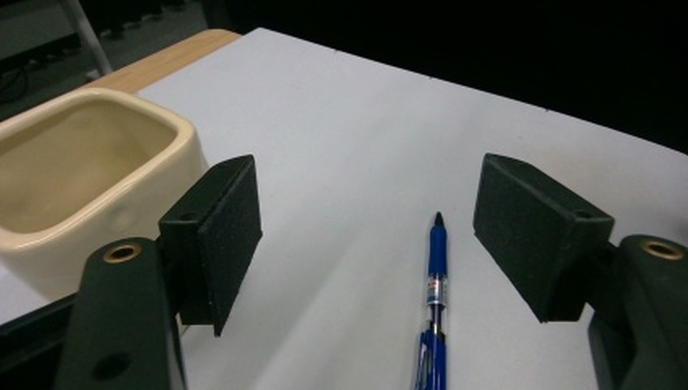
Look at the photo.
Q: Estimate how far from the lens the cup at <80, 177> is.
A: 7.3 inches
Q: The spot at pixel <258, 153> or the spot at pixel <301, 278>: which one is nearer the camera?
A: the spot at pixel <301, 278>
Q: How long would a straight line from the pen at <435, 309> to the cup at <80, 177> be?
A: 8.1 inches
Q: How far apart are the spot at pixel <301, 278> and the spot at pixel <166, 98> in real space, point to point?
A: 10.4 inches
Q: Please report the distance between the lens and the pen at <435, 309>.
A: 8.0 inches
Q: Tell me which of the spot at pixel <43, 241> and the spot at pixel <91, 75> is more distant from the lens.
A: the spot at pixel <91, 75>
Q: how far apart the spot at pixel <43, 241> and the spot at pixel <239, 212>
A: 2.9 inches
